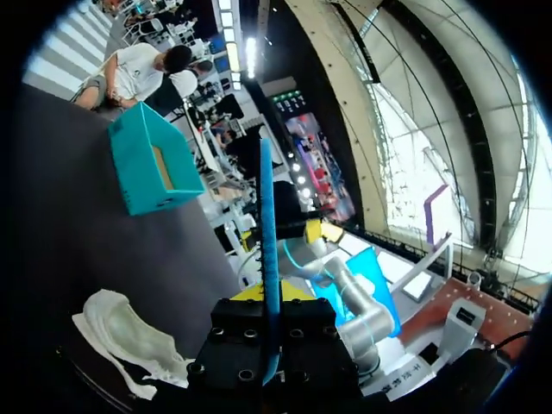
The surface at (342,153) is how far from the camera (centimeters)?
585.6
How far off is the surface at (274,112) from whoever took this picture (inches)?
233.7
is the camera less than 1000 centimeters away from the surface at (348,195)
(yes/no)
Yes
